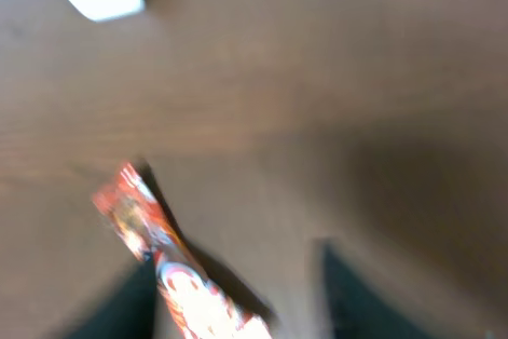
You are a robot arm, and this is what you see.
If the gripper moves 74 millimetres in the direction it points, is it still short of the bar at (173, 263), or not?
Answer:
Yes.
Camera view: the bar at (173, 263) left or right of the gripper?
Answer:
Left.
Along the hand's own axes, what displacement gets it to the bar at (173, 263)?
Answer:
47 millimetres left, 129 millimetres down, 138 millimetres forward.
